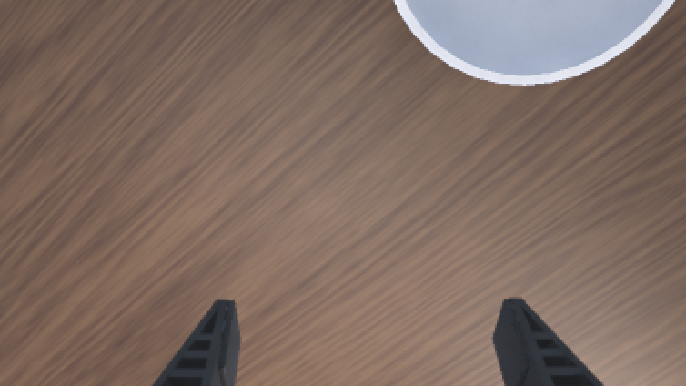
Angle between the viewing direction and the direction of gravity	24°
